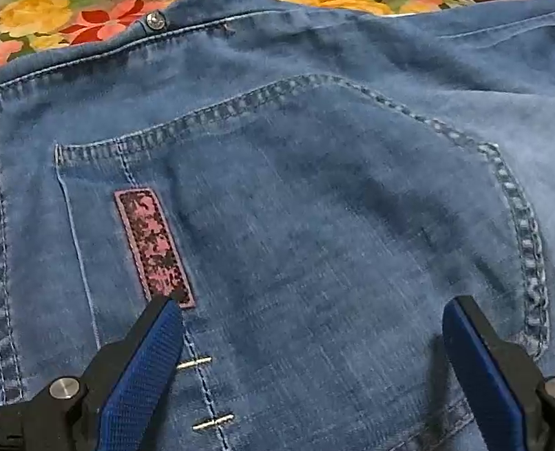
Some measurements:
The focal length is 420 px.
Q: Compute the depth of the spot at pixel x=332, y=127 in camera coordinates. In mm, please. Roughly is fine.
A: 152 millimetres.
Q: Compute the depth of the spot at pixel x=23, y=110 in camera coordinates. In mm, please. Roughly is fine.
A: 149 millimetres.
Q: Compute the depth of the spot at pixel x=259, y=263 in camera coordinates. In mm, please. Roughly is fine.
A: 133 millimetres.
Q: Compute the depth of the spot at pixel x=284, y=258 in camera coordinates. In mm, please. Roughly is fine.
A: 134 millimetres.
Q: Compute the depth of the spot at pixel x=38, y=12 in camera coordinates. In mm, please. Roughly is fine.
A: 803 millimetres.
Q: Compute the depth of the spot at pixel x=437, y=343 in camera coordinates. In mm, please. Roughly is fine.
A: 118 millimetres.
